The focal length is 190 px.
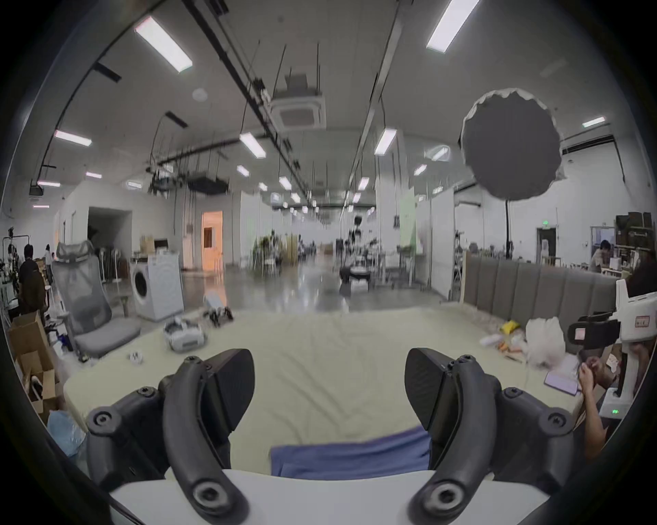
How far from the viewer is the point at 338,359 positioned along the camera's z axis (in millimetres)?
689

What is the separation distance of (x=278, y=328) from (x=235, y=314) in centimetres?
38.0

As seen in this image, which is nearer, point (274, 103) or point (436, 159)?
point (274, 103)

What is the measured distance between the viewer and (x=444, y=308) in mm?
1152

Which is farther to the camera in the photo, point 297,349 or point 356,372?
point 297,349

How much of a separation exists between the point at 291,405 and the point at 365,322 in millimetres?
695

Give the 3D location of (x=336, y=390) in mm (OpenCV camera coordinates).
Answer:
(23, 392, 515)

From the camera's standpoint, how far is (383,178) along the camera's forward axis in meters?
6.103

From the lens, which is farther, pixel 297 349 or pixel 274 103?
pixel 274 103

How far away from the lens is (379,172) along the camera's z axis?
6119mm

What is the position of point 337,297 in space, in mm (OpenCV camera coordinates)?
(145, 612, 3420)

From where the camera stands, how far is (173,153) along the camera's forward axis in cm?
553.6

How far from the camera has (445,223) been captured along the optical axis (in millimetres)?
2839

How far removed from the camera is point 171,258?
209.9 cm

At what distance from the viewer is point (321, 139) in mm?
6433

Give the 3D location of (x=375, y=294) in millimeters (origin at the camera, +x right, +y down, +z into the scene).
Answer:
(865, 590, 3491)

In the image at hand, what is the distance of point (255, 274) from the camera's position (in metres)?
5.760

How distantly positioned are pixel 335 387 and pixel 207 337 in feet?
2.248

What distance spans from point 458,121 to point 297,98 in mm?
5417

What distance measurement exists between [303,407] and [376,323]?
681 millimetres

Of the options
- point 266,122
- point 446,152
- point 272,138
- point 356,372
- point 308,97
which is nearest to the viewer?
point 356,372

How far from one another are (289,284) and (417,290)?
9.396ft

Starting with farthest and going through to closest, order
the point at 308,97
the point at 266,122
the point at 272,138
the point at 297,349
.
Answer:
the point at 272,138 > the point at 266,122 > the point at 308,97 > the point at 297,349
